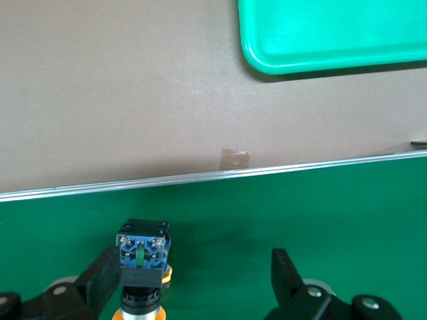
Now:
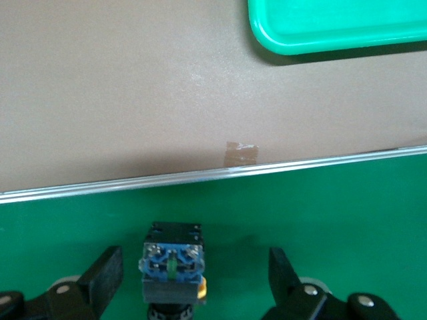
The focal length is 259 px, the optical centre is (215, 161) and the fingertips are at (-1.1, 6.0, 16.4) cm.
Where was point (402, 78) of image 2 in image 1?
[378, 94]
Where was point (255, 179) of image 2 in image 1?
[244, 180]
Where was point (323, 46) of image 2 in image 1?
[305, 67]
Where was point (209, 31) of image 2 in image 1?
[207, 52]
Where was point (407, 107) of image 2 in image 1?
[382, 120]
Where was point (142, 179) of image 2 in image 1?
[142, 180]
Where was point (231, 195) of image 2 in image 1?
[224, 194]
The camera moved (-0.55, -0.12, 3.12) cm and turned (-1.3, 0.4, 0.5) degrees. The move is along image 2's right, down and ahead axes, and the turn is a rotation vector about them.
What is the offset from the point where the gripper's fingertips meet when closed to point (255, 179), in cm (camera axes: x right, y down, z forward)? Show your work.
Match in image 1: (244, 180)
Lens distortion: small
With the camera's turn undone = (244, 180) rotated by (1.3, -0.4, -0.5) degrees = (242, 174)
Parallax in x = 242 - 255 = -13 px
Pixels from centre = 242 - 215 = 27 px
Depth = (focal length * move right - pixels from centre * move ahead) / parallax = (259 * (-0.55) - 27 * 3.12) / (-13) = (-142.45 - 84.24) / (-13) = -226.69 / (-13) = 17.4 cm
Right of the camera = (x - centre x) * depth / focal length = (255 - 215) * 17.4 / 259 = 2.7 cm
Down from the camera = (y - centre y) * depth / focal length = (179 - 161) * 17.4 / 259 = 1.2 cm
From the fingertips = (right, down, depth) - fingertips = (2.7, 1.2, 17.4) - (-1.1, 6.0, 16.4) = (3.8, -4.8, 1.0) cm
Would closing now pinch that exact spot? no
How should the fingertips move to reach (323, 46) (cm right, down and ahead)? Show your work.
Match in image 1: (305, 67)
Lens distortion: small
With the camera's turn undone = (305, 67) rotated by (1.3, -0.4, -0.5) degrees = (303, 60)
Parallax in x = 303 - 323 = -20 px
Pixels from centre = 303 - 215 = 88 px
Depth = (focal length * move right - pixels from centre * move ahead) / parallax = (259 * (-0.55) - 88 * 3.12) / (-20) = (-142.45 - 274.56) / (-20) = -417.01 / (-20) = 20.9 cm
Right of the camera = (x - centre x) * depth / focal length = (323 - 215) * 20.9 / 259 = 8.7 cm
Down from the camera = (y - centre y) * depth / focal length = (46 - 161) * 20.9 / 259 = -9.3 cm
From the fingertips = (right, down, depth) - fingertips = (8.7, -9.3, 20.9) - (-1.1, 6.0, 16.4) = (9.8, -15.3, 4.5) cm
Would closing now pinch that exact spot? no
